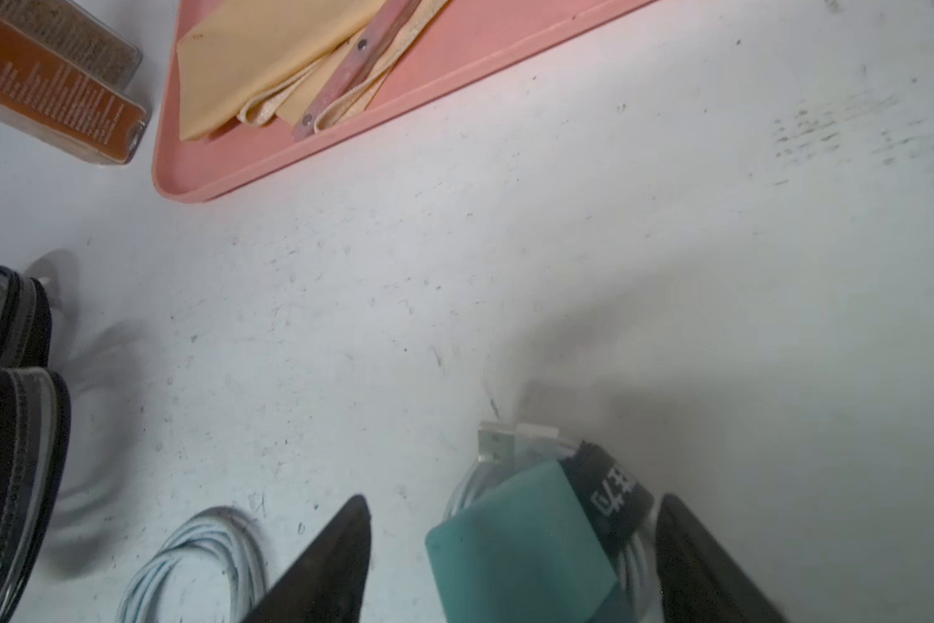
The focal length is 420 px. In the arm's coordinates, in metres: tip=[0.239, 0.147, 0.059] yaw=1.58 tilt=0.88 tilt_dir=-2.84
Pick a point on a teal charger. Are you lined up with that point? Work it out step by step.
Teal charger: pixel (520, 555)
Going straight down, the gripper lands at: (530, 510)
Gap right in the image ≈ -0.002 m
Gap up in the image ≈ -0.009 m
Image right, in the arm's axes = (cos(yaw), sin(yaw)) = (cos(1.58), sin(1.58)) = (-0.009, 1.000)
Image up, in the arm's axes = (-sin(yaw), cos(yaw)) = (-1.000, -0.009)
Move = gap right × image right + gap up × image up = -0.002 × (-0.009, 1.000) + (-0.009) × (-1.000, -0.009) = (0.009, -0.002) m
Target = tip + move = (0.239, 0.147) + (0.009, -0.002) = (0.248, 0.145) m
Distance to move = √(0.009² + (-0.002)²) = 0.009 m
Lined up (within 0.02 m)? 0.009 < 0.02, so yes
